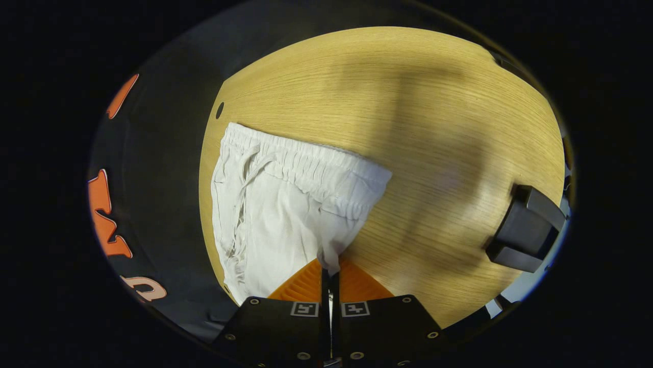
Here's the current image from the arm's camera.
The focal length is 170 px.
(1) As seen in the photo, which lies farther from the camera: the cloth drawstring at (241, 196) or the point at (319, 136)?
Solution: The cloth drawstring at (241, 196).
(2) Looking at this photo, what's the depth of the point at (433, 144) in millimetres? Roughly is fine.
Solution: 94mm.
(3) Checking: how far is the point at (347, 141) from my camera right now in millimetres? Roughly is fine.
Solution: 133mm.
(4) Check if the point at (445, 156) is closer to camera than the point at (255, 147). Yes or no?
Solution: Yes.
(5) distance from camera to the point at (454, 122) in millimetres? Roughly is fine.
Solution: 81mm.
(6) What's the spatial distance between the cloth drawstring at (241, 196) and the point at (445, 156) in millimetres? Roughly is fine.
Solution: 248mm.
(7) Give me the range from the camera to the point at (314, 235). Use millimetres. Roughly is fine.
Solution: 145mm.
